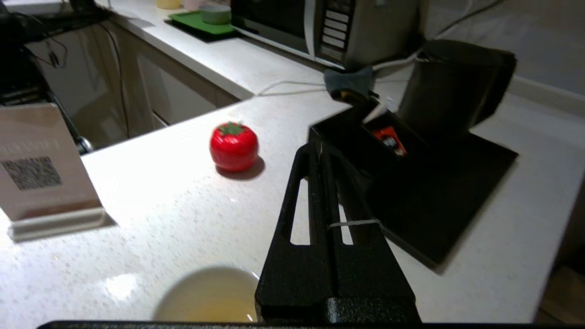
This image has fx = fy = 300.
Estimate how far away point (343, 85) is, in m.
0.69
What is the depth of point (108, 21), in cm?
121.4
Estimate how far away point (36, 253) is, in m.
0.34
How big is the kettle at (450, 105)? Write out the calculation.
Real size ≈ 16.2 cm
Edges: (438, 141), (471, 44)
Apparent size = √((471 − 438)² + (141 − 44)²) = 102 px
